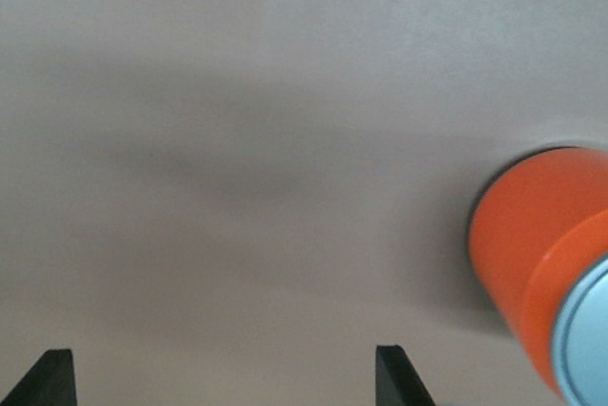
From where this photo was taken, how far away is the orange can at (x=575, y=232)?
Answer:
0.350m
How far laterally do the gripper fingers have to travel to be aligned with the orange can?
Answer:
0.231m to the right
